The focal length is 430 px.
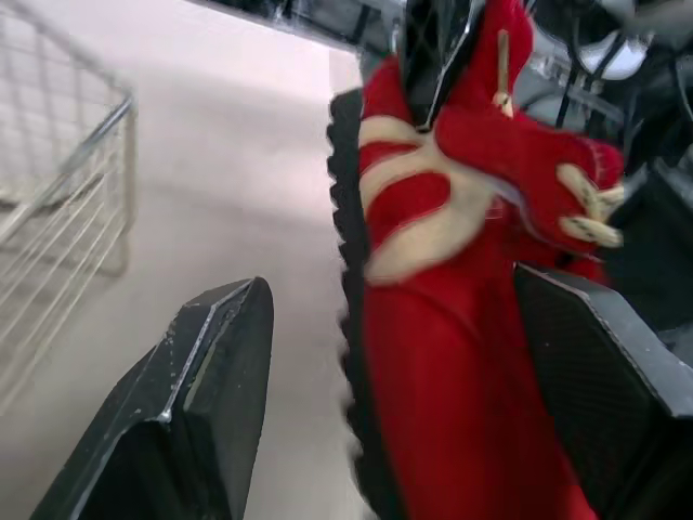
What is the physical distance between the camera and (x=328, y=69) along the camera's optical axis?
50.3cm

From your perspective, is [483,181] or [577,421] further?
[483,181]

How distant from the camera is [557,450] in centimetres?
8.1

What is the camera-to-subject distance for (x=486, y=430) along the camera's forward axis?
0.277 ft

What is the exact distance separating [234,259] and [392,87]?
6.12 inches

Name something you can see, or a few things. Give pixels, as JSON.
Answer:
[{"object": "wire basket", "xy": [65, 218]}]

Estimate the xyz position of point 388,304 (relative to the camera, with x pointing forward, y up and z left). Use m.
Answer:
(0.100, -0.010, -0.009)

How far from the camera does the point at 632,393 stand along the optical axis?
0.199 ft

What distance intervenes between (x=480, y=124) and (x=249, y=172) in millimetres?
237

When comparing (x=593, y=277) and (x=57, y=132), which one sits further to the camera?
(x=57, y=132)

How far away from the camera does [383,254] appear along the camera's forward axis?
102 millimetres

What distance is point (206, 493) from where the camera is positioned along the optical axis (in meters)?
0.062

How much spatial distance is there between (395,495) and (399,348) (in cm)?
2.9

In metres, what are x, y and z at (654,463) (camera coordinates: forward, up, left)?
(0.059, -0.028, -0.042)

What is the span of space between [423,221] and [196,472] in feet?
0.227

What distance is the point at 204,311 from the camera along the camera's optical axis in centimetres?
7.3

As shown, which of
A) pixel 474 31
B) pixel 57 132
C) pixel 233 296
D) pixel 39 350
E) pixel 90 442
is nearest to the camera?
pixel 90 442

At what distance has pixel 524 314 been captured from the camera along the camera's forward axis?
9.6 centimetres
